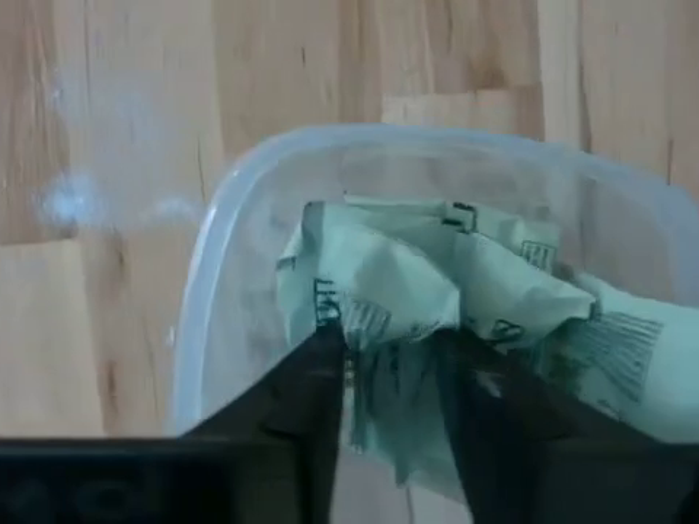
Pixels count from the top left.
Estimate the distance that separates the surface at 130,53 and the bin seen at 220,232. 5.5 cm
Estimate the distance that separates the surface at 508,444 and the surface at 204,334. 9.2 cm
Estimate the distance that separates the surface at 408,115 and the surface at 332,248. 5.2 cm
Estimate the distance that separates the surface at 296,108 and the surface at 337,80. 1.3 cm
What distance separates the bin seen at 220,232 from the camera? 13.2 cm
